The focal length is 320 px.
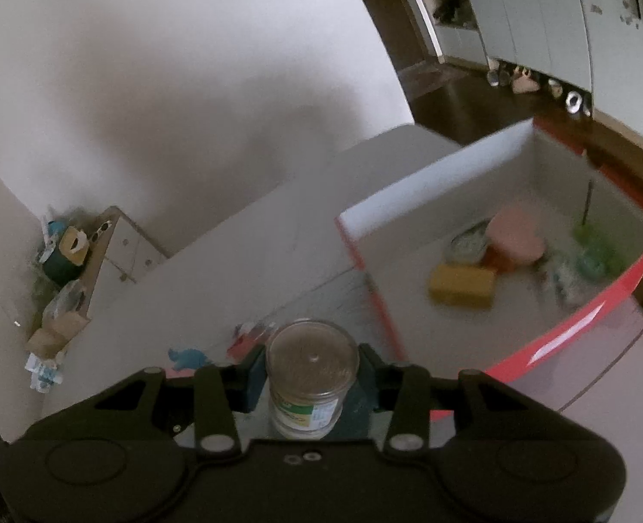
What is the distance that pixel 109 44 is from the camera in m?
0.742

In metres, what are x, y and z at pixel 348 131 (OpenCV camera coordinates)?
(0.115, -0.552, 1.283)

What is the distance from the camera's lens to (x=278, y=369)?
0.118 meters

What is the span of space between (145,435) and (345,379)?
8.0 cm

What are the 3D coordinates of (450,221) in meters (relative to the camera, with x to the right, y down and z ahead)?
(0.162, -0.051, 0.375)

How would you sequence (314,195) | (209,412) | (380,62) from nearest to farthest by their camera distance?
(209,412) < (314,195) < (380,62)

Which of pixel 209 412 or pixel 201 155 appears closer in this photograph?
pixel 209 412

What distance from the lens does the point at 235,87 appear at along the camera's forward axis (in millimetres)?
1029

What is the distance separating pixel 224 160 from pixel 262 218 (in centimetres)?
73.3

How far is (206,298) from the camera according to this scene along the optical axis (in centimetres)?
53.6

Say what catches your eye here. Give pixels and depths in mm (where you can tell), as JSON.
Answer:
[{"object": "clear plastic jar", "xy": [309, 387]}, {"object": "yellow block", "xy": [462, 286], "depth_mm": 301}, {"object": "open red box", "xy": [548, 348]}]

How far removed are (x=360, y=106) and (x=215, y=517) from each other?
1.382 metres

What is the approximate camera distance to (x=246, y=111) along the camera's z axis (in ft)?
3.625

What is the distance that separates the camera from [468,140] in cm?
166.2

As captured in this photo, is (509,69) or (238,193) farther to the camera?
(509,69)

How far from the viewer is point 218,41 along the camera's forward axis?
0.894 m

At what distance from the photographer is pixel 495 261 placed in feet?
1.033

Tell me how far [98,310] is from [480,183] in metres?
1.001
